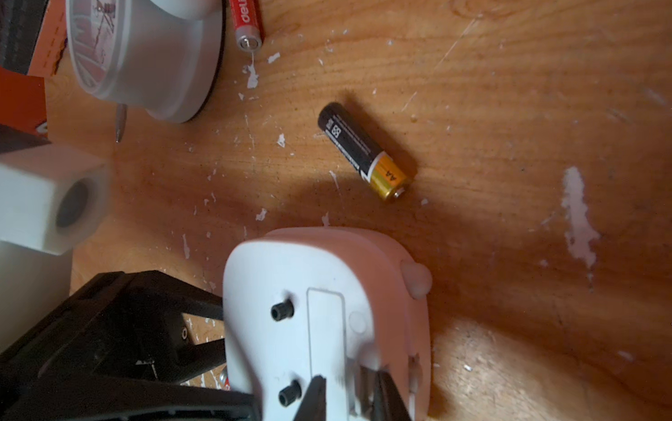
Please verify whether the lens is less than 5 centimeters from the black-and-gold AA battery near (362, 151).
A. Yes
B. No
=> B
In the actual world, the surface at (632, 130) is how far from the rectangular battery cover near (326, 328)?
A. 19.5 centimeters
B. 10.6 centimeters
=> B
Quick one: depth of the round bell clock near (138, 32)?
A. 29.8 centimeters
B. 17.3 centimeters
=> B
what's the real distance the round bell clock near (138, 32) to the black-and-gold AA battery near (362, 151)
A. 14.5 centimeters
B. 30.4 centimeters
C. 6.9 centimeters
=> A
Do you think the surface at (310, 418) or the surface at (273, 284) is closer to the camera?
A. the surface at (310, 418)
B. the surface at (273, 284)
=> A
